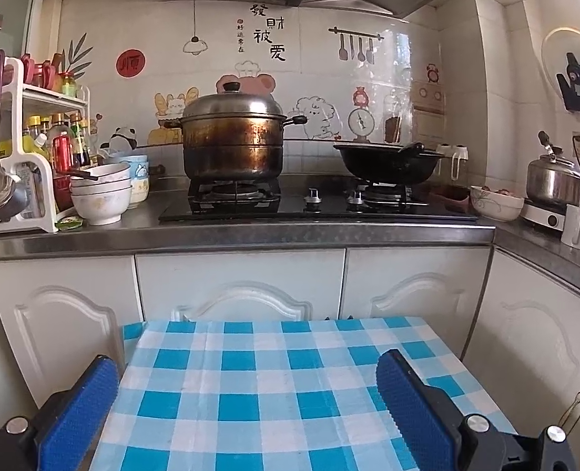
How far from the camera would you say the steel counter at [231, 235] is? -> Approximately 55.7 cm
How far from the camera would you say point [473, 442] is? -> Approximately 6.0 cm
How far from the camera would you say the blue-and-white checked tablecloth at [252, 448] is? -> Approximately 32.8 cm
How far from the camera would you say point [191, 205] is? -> Approximately 70.1 cm
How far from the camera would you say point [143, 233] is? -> Approximately 52.7 cm
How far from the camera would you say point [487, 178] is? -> Approximately 95.2 cm
